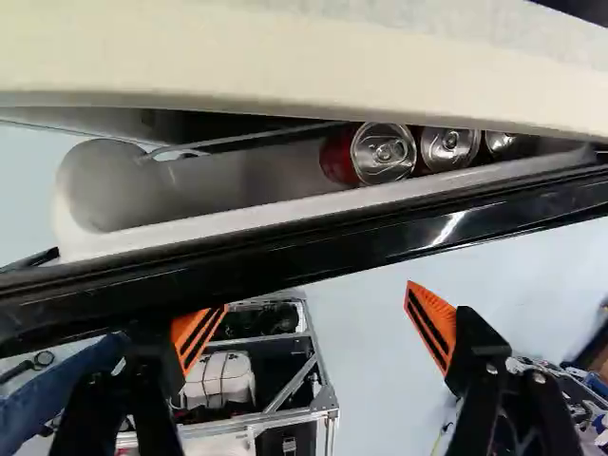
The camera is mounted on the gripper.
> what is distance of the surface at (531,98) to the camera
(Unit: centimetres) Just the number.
10.3
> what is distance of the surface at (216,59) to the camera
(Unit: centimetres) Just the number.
8.0
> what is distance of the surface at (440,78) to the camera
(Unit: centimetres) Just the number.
9.4
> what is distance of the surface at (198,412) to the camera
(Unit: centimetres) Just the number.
54.8
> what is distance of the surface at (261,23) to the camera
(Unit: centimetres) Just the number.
7.9
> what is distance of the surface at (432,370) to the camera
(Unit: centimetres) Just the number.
134.1
